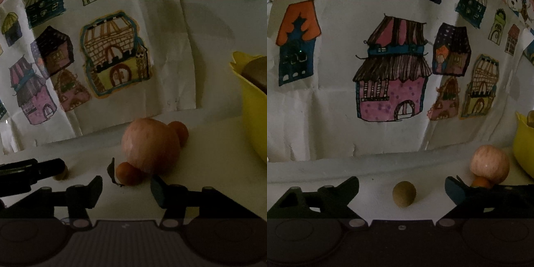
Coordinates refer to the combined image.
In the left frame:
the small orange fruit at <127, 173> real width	3 cm.
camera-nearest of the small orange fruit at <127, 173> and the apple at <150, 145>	The apple.
